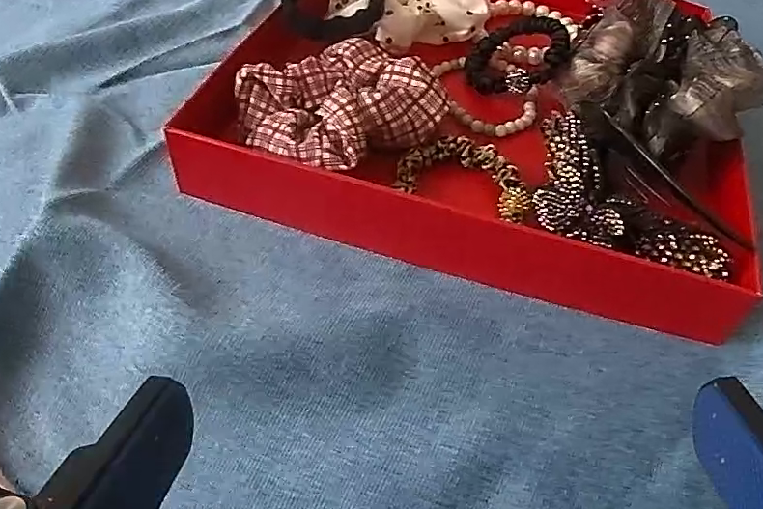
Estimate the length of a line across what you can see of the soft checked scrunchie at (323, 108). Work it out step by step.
Real span ~ 8.8 cm
Opposite edges: (241, 131), (438, 82)
Span in pixels = sqrt((438 - 241)**2 + (131 - 82)**2) = 203 px
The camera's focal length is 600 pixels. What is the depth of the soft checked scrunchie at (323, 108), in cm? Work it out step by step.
Distance = focal length * real span / span in pixels = 600 * 8.8 / 203 = 26.0 cm
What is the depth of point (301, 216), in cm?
22.7
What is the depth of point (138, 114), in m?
0.266
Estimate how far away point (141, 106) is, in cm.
27.1
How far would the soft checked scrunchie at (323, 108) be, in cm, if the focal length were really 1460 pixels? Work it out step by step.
Distance = focal length * real span / span in pixels = 1460 * 8.8 / 203 = 63.3 cm
